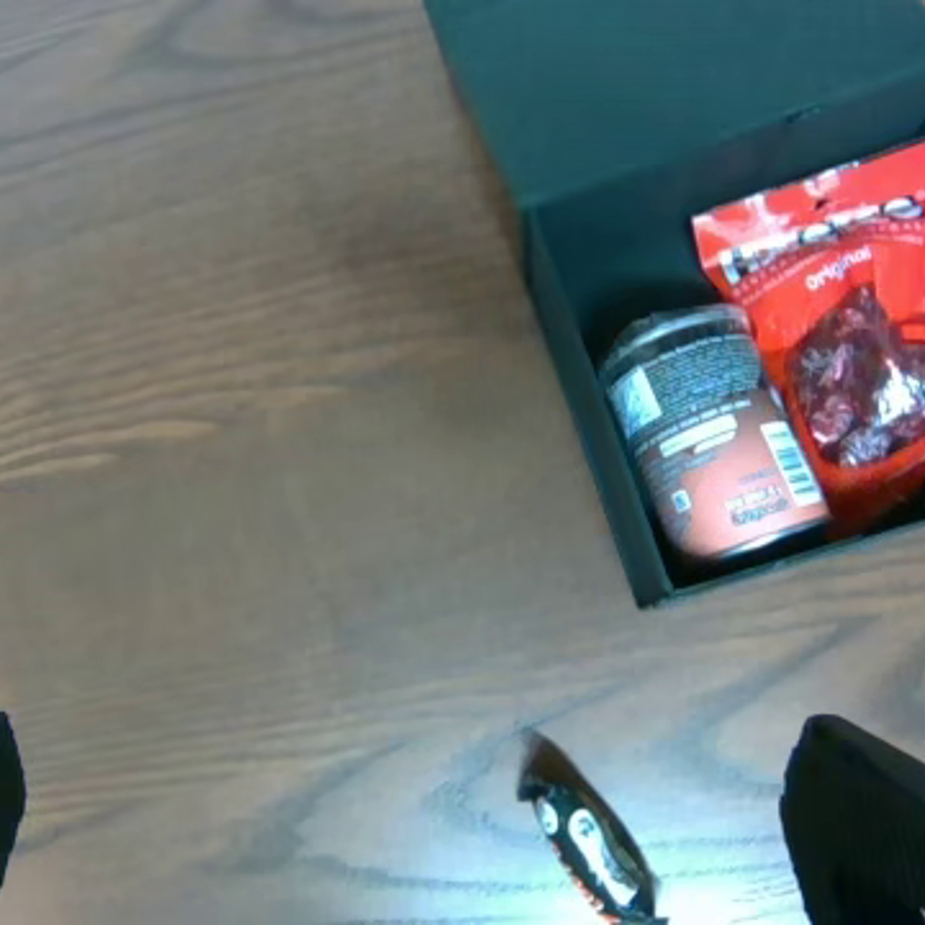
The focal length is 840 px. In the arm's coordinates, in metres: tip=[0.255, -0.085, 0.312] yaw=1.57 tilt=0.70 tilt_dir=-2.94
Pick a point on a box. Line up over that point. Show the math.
Box: at (659, 106)
Where the gripper would land: (499, 683)
Error right in the picture ~ 0.080 m
Error up in the picture ~ 0.256 m
Picture right, in the arm's axes = (cos(yaw), sin(yaw)) = (cos(1.57), sin(1.57)) = (0.001, 1.000)
Picture up, in the arm's axes = (-sin(yaw), cos(yaw)) = (-1.000, 0.001)
Move = error right * picture right + error up * picture up = 0.080 * (0.001, 1.000) + 0.256 * (-1.000, 0.001) = (-0.256, 0.080) m
Target = tip + move = (0.255, -0.085) + (-0.256, 0.080) = (-0.001, -0.005) m
Length of the move = sqrt((-0.256)**2 + 0.080**2) = 0.268 m
Lined up before moving (within 0.02 m)? 0.268 >= 0.02, so no
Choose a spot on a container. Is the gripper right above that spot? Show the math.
Container: at (728, 476)
Where the gripper would land: (499, 683)
Error right in the picture ~ 0.097 m
Error up in the picture ~ 0.084 m
Picture right, in the arm's axes = (cos(yaw), sin(yaw)) = (cos(1.57), sin(1.57)) = (0.001, 1.000)
Picture up, in the arm's axes = (-sin(yaw), cos(yaw)) = (-1.000, 0.001)
Move = error right * picture right + error up * picture up = 0.097 * (0.001, 1.000) + 0.084 * (-1.000, 0.001) = (-0.084, 0.097) m
Target = tip + move = (0.255, -0.085) + (-0.084, 0.097) = (0.171, 0.012) m
Length of the move = sqrt((-0.084)**2 + 0.097**2) = 0.128 m
Lined up (within 0.02 m)? 0.128 >= 0.02, so no
